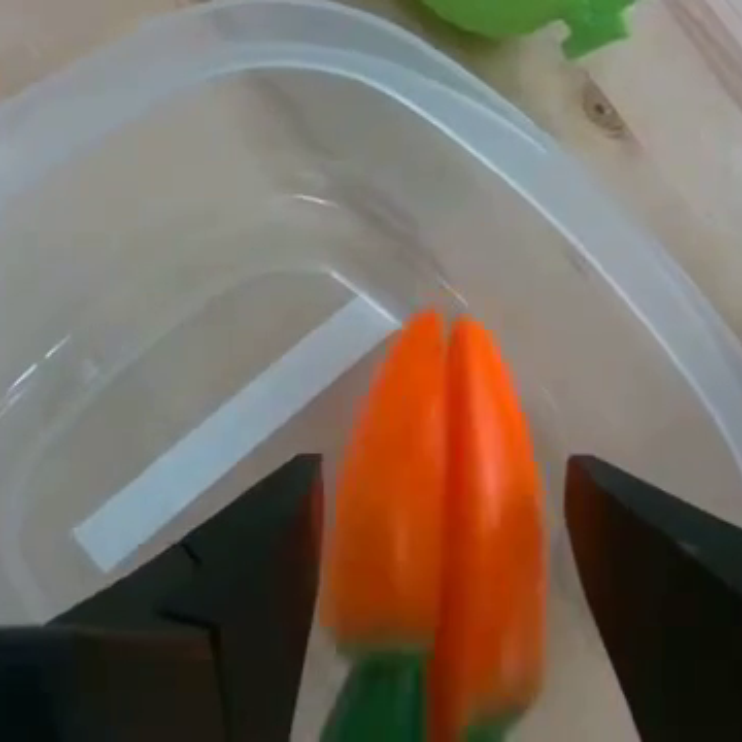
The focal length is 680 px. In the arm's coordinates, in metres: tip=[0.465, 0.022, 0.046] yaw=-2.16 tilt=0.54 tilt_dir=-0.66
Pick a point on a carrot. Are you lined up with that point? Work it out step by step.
Carrot: pixel (433, 514)
Going straight down, the gripper lands at: (464, 485)
Offset right in the picture ≈ -0.005 m
Offset up in the picture ≈ -0.005 m
Picture right, in the arm's axes = (cos(yaw), sin(yaw)) = (cos(-2.16), sin(-2.16)) = (-0.556, -0.831)
Picture up, in the arm's axes = (-sin(yaw), cos(yaw)) = (0.831, -0.556)
Move = offset right × picture right + offset up × picture up = -0.005 × (-0.556, -0.831) + (-0.005) × (0.831, -0.556) = (-0.001, 0.007) m
Goal = tip + move = (0.465, 0.022) + (-0.001, 0.007) = (0.464, 0.029) m
Length of the move = √((-0.001)² + 0.007²) = 0.007 m
Lined up (within 0.02 m)? 0.007 < 0.02, so yes
